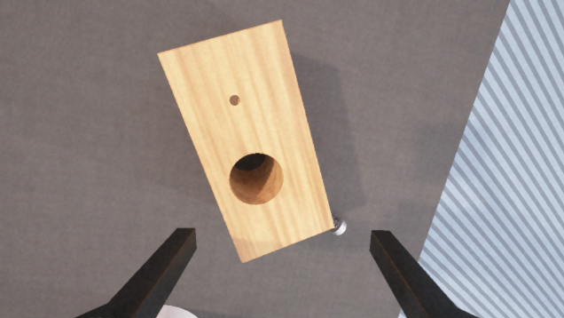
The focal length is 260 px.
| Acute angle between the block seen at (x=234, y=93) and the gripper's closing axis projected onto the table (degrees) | 73° |
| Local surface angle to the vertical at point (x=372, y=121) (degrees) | 90° |
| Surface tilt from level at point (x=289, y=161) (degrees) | 0° |
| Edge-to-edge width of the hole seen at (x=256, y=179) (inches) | 0.9 inches |
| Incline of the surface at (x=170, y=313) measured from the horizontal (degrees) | 90° |
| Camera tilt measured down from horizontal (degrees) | 71° |
